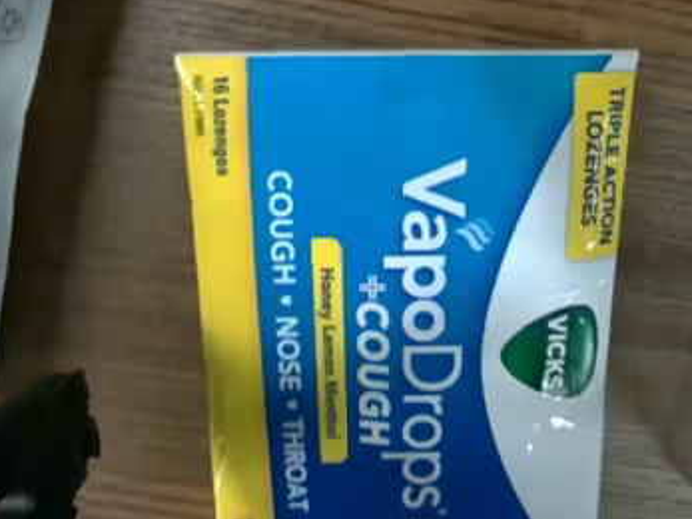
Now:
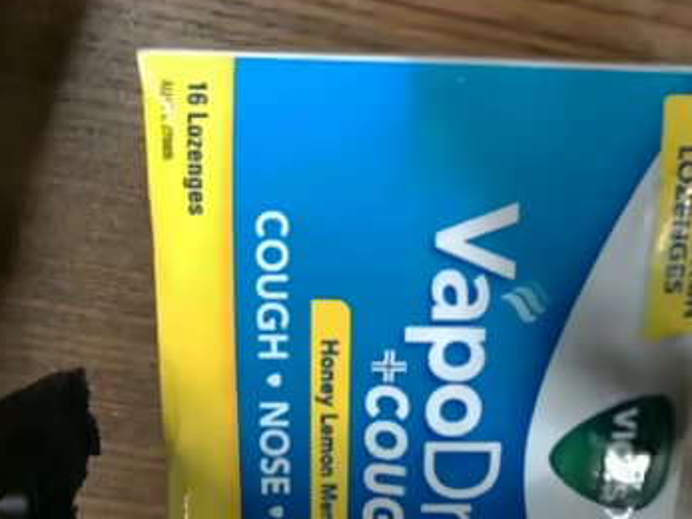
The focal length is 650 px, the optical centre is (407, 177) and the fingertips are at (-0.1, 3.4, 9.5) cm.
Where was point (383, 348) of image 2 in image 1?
[368, 273]
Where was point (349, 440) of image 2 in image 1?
[345, 346]
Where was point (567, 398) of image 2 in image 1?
[511, 308]
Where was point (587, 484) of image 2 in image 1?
[531, 376]
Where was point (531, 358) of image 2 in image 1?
[481, 278]
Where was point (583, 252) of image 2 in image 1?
[517, 195]
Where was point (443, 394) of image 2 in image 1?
[415, 308]
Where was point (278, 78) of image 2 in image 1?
[281, 72]
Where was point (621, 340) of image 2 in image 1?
[550, 263]
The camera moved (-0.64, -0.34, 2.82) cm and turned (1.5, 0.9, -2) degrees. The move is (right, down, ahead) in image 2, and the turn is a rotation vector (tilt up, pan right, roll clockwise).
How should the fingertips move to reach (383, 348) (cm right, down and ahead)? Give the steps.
In image 1: (368, 273)
Lens distortion: small
With the camera's turn undone = (368, 273) rotated by (-1.5, -0.9, 2) degrees = (354, 289)
Parallax in y = 289 - 348 = -59 px
Pixels from centre = 289 - 177 = 112 px
Depth = (focal length * move down - pixels from centre * move ahead) / parallax = (650 * (-0.34) - 112 * 2.82) / (-59) = (-221 - 315.84) / (-59) = -536.84 / (-59) = 9.1 cm
Right of the camera = (x - centre x) * depth / focal length = (383 - 407) * 9.1 / 650 = -0.3 cm
Down from the camera = (y - centre y) * depth / focal length = (348 - 177) * 9.1 / 650 = 2.4 cm
From the fingertips = (right, down, depth) - fingertips = (-0.3, 2.4, 9.1) - (-0.1, 3.4, 9.5) = (-0.2, -1.0, -0.4) cm
Is that point where the fingertips would close? maybe
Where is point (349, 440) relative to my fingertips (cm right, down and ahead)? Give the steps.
In image 1: (345, 346)
Lens distortion: small
With the camera's turn undone = (345, 346) rotated by (-1.5, -0.9, 2) degrees = (328, 362)
Parallax in y = 362 - 440 = -78 px
Pixels from centre = 362 - 177 = 185 px
Depth = (focal length * move down - pixels from centre * move ahead) / parallax = (650 * (-0.34) - 185 * 2.82) / (-78) = (-221 - 521.7) / (-78) = -742.7 / (-78) = 9.5 cm
Right of the camera = (x - centre x) * depth / focal length = (349 - 407) * 9.5 / 650 = -0.8 cm
Down from the camera = (y - centre y) * depth / focal length = (440 - 177) * 9.5 / 650 = 3.8 cm
From the fingertips = (right, down, depth) - fingertips = (-0.8, 3.8, 9.5) - (-0.1, 3.4, 9.5) = (-0.7, 0.4, 0.0) cm
Is that point where the fingertips would close? yes
